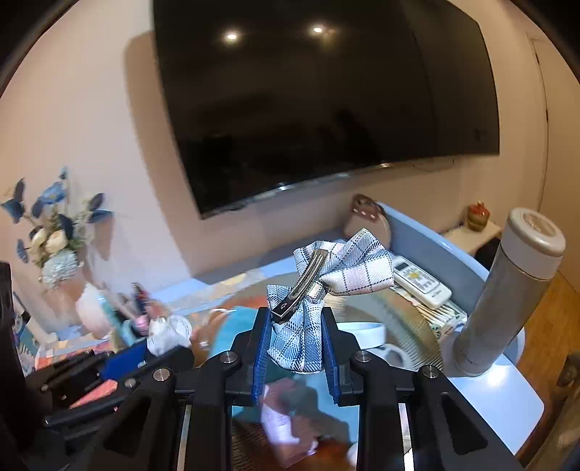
Compare the depth of the remote at [421, 279] and the metal hair clip at [303, 284]; which is closer to the camera? Answer: The metal hair clip.
Give me the range from the camera to the point at [306, 121]. Answer: ~308 millimetres.
How far apart are the metal hair clip at [303, 284] and the remote at [421, 279] in real space, point to point? Answer: ~292 millimetres.
Measured from the camera, is the point at [349, 125] farther than the point at [384, 206]? (Y/N) Answer: N.
What's the length of the vector from the point at [306, 121] to the large TV at [326, 101]? Answer: ~52 millimetres.
i need the depth for the large TV at [326, 101] Answer: ~298 millimetres.
Which lies at the greater depth: the point at [164, 263] or the point at [189, 363]? Answer: The point at [164, 263].
